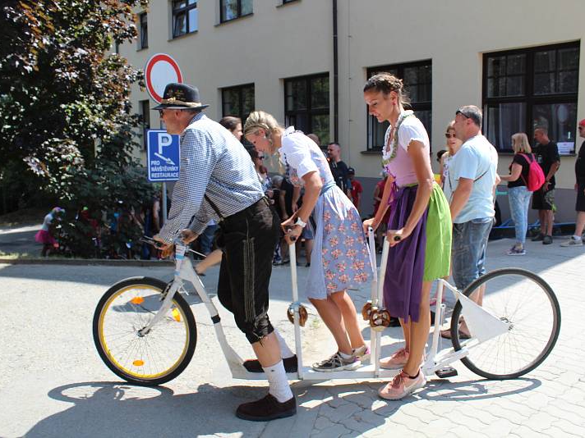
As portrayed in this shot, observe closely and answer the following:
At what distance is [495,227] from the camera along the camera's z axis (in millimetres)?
9849

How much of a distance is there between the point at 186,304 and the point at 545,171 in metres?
7.24

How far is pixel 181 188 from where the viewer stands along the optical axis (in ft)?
10.4

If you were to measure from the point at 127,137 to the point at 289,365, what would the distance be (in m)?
7.75

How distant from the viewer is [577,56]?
31.6 ft

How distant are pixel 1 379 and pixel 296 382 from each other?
6.51 feet

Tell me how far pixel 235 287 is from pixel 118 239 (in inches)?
238

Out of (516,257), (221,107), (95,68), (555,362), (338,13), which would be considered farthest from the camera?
(221,107)

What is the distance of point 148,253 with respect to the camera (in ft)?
30.0

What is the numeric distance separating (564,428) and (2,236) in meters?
13.9

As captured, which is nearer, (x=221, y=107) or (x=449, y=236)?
(x=449, y=236)

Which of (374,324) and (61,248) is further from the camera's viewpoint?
(61,248)

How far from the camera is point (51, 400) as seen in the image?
11.7 ft

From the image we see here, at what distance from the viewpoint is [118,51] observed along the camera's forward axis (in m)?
21.4

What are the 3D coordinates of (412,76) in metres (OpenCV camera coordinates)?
(2.48, -2.95, 12.07)

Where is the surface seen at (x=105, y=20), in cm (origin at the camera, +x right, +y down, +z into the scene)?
(-338, -360, 1046)

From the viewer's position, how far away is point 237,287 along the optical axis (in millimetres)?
3280

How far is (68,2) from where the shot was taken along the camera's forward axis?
9866 mm

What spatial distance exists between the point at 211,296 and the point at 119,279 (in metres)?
1.47

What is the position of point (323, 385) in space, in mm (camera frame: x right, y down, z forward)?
(201, 1086, 3796)

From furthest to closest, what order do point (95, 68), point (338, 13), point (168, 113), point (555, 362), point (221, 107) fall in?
1. point (221, 107)
2. point (338, 13)
3. point (95, 68)
4. point (555, 362)
5. point (168, 113)

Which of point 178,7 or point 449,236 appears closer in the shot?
point 449,236

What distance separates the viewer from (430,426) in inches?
127
